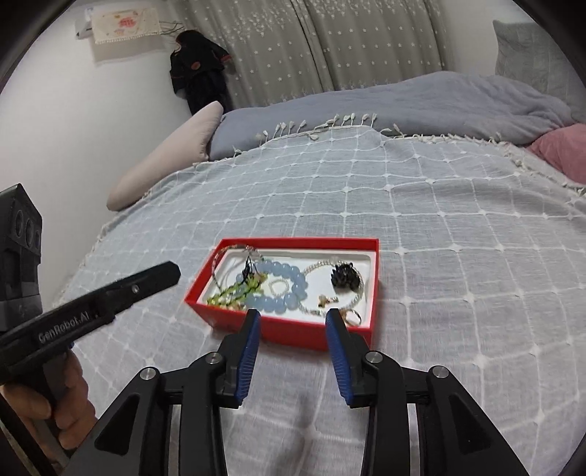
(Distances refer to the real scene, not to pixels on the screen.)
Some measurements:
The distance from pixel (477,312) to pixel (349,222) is 8 in.
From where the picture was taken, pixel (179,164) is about 28 in away.
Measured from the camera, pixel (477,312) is 7 in away.
